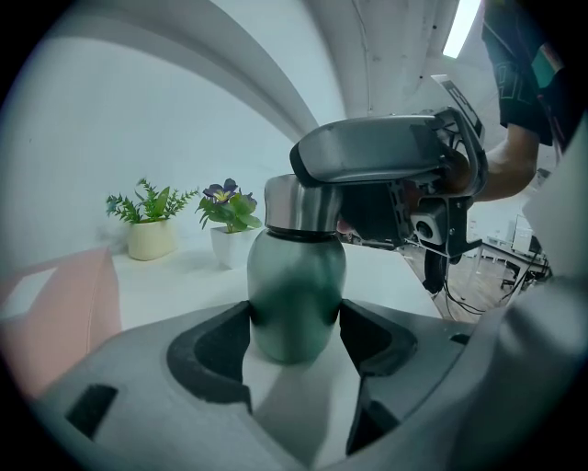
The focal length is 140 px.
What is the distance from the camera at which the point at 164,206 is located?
0.26m

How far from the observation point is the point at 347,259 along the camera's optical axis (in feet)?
1.02

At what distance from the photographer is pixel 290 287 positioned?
65mm

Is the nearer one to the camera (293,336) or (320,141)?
(320,141)

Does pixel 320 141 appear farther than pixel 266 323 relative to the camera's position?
No

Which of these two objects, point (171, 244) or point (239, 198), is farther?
point (171, 244)

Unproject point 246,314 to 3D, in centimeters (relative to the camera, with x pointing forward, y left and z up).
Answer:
(7.7, 2.9, -4.9)

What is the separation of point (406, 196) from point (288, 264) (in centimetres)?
12.8

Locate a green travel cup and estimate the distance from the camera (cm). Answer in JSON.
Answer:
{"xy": [296, 295], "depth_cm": 6.6}

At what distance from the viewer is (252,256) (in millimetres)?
76

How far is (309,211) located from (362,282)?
0.21 metres

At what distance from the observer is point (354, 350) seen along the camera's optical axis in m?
0.07

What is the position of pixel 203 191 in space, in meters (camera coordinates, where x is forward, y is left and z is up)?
(0.184, 0.136, 0.066)

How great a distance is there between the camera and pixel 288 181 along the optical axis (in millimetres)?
63

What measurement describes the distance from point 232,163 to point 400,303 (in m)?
0.65

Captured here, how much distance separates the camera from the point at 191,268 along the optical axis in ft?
0.72

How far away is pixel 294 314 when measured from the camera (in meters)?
0.07

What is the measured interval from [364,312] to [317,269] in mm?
36
